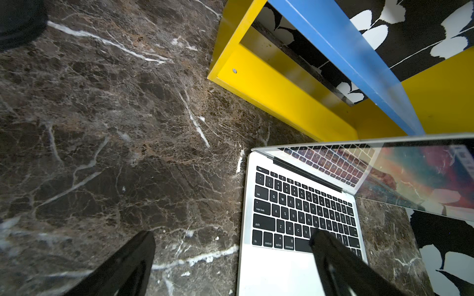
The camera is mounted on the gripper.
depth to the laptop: 30.8cm
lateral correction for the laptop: Right
